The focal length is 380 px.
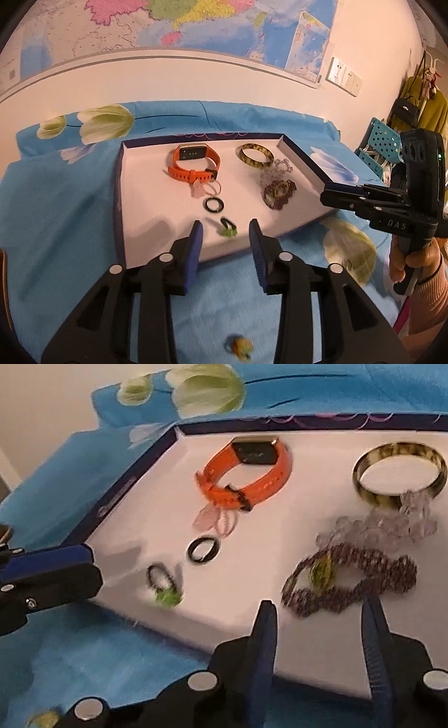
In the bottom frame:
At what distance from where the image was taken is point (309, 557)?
0.203 metres

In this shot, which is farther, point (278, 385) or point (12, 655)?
point (278, 385)

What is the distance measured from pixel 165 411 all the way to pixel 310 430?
0.284m

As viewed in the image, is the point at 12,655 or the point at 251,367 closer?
the point at 12,655

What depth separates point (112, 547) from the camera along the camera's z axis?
29.4 centimetres

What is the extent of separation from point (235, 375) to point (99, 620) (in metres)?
0.298

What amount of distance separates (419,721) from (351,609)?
112mm

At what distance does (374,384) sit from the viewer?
300 mm

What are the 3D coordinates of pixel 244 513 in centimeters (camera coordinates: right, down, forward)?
(1.4, -2.2, 25.8)

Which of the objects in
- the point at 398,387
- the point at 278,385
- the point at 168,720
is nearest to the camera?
the point at 168,720

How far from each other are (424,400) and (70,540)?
319mm

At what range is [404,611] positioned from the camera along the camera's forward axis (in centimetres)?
16.0

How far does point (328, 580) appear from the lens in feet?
0.611

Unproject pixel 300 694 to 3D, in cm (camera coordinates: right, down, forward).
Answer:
(3.0, 6.4, 15.0)

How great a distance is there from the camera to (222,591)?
0.220 meters

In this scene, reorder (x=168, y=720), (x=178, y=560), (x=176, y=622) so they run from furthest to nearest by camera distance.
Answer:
(x=178, y=560)
(x=176, y=622)
(x=168, y=720)

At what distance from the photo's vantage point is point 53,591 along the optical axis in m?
0.172

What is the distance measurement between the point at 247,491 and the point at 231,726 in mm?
191

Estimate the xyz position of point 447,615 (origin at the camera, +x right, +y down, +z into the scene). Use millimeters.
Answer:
(100, 34, 148)

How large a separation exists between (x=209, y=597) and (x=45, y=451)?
2.958 ft

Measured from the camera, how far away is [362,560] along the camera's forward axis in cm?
18.2

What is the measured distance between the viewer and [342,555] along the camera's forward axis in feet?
0.620

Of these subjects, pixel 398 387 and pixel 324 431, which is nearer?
pixel 324 431
